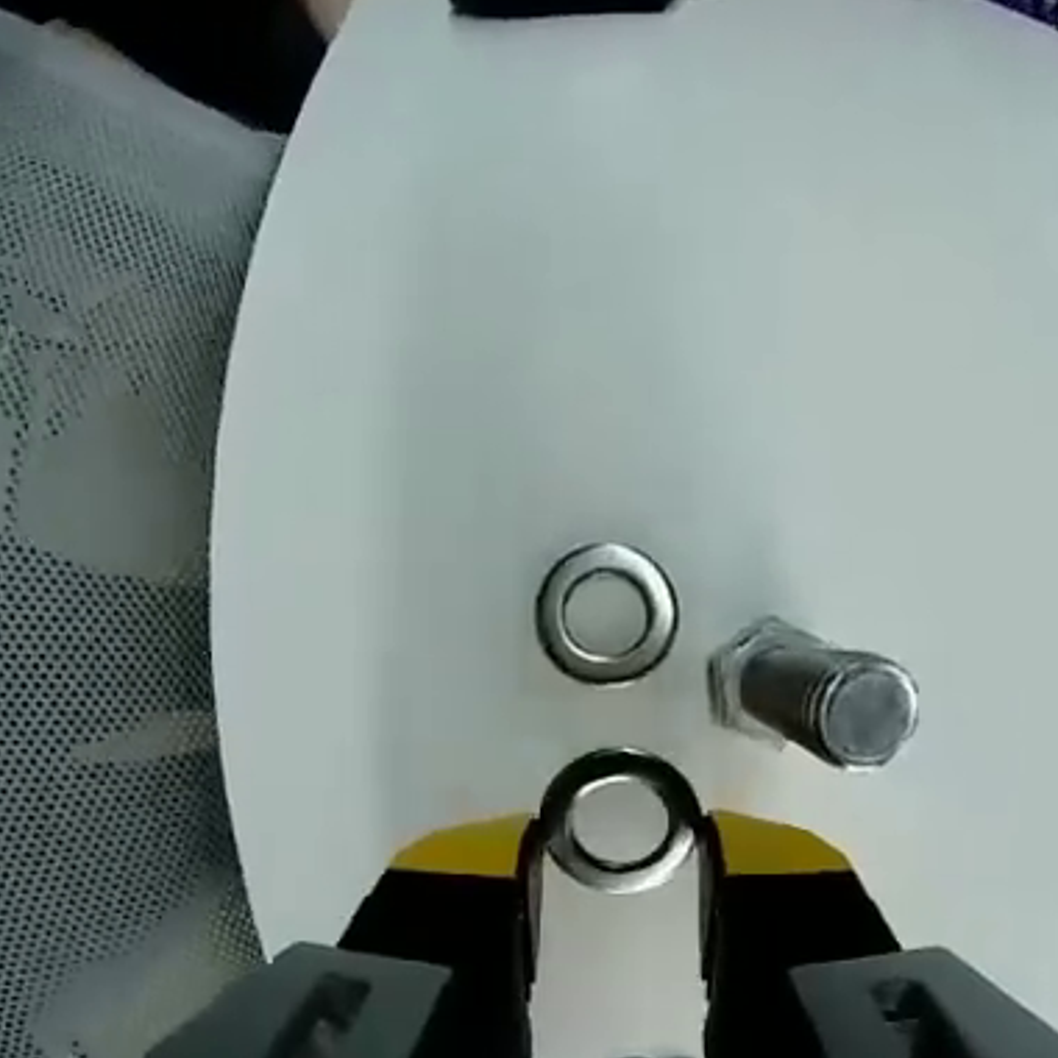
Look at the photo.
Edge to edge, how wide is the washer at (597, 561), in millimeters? For the washer at (597, 561), the width is 38 mm.
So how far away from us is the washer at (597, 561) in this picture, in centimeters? The z-distance from the camera to the washer at (597, 561) is 15.8 cm.
